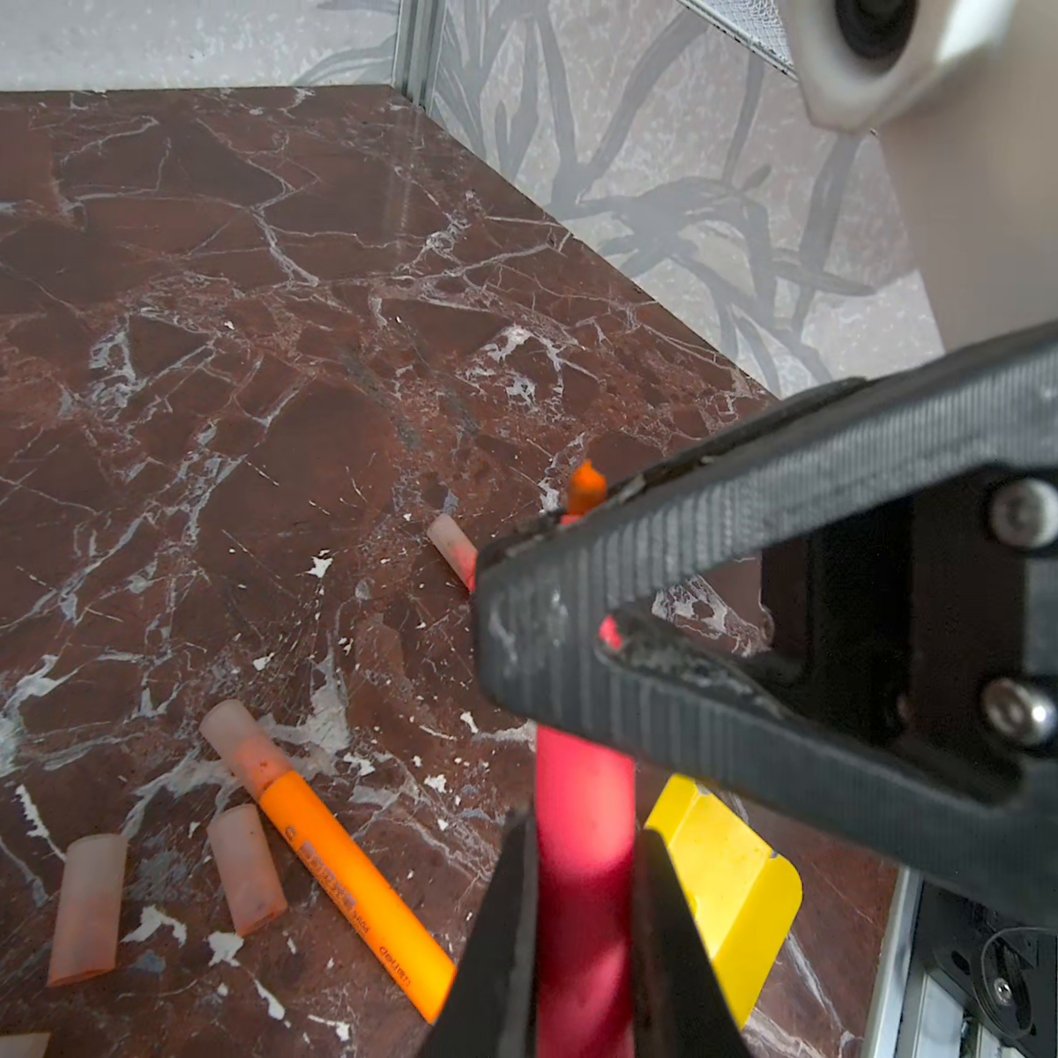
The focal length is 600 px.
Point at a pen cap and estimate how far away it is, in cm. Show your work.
Location: (254, 758)
Edges: (212, 708), (273, 781)
Size in the image = √((273 − 212)² + (781 − 708)²) = 95 px
Real size ≈ 3.6 cm
Depth = focal length × real size ÷ size in the image = 600 × 3.6 ÷ 95 = 22.7 cm
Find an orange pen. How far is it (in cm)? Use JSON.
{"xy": [407, 949], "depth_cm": 20.3}
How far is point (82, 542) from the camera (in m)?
0.250
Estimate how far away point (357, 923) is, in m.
0.205
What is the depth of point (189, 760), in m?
0.221
